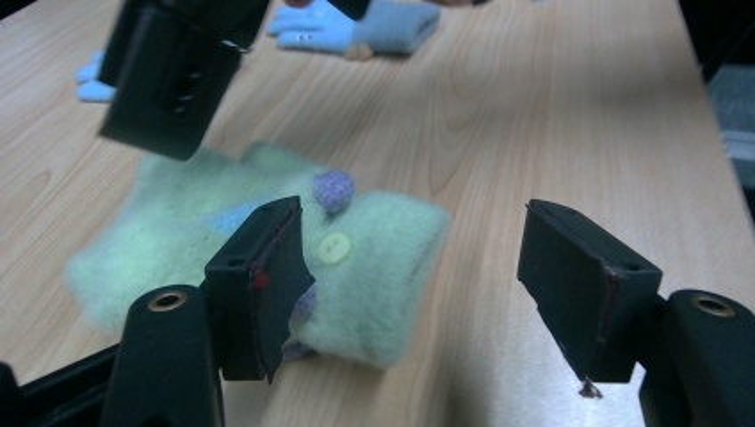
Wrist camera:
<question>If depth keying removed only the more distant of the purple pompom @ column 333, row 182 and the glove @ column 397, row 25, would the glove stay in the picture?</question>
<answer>no</answer>
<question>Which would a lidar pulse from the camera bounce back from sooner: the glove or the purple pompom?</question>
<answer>the purple pompom</answer>
